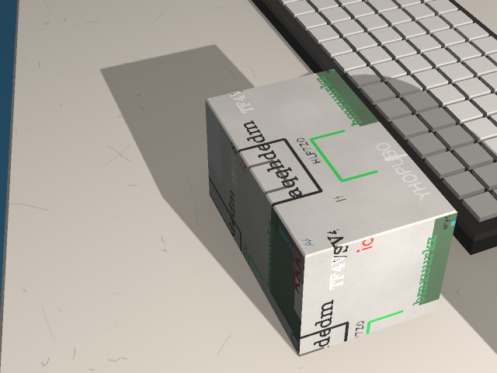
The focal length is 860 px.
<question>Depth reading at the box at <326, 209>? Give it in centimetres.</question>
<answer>37.8 cm</answer>
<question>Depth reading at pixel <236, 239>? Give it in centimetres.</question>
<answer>45.5 cm</answer>
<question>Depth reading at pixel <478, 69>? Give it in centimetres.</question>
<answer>55.3 cm</answer>
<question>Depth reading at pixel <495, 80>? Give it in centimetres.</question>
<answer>54.3 cm</answer>
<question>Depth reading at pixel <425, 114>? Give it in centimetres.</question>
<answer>51.6 cm</answer>
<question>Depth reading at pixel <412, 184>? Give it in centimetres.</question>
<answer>39.1 cm</answer>
